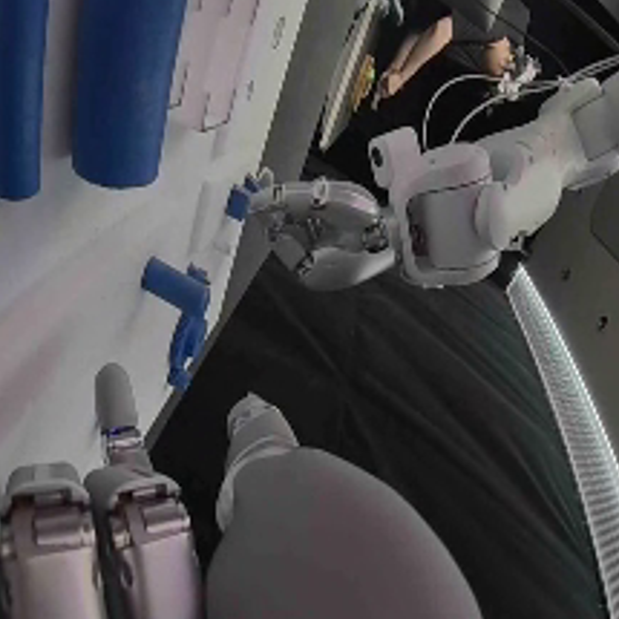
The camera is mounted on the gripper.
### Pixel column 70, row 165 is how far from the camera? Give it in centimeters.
about 12.7 centimeters

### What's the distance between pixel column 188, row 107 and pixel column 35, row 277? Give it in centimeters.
about 9.8 centimeters

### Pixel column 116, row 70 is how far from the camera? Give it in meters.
about 0.104 meters

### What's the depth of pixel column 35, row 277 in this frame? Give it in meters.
about 0.125 meters

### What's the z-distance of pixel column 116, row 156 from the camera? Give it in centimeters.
about 11.6 centimeters

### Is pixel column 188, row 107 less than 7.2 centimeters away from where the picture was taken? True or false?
false

